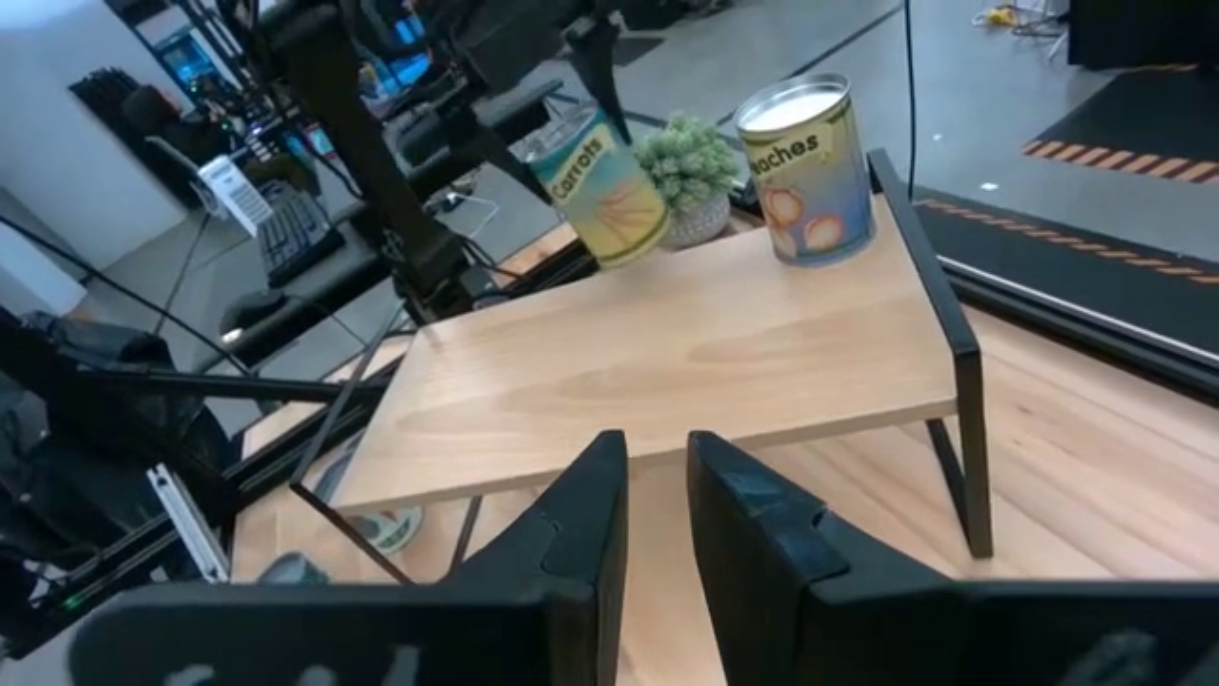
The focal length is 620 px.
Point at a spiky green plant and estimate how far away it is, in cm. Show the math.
Position in the image: (688, 161)
Opposite edges: (665, 128), (712, 195)
Apparent size = sqrt((712 - 665)^2 + (195 - 128)^2) = 82 px
True size: about 9.1 cm
Distance = focal length * true size / apparent size = 620 * 9.1 / 82 = 68.8 cm
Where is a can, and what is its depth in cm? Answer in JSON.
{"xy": [797, 130], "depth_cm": 33.8}
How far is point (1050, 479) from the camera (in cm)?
38.4
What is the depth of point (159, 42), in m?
4.139
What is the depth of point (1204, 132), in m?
1.704
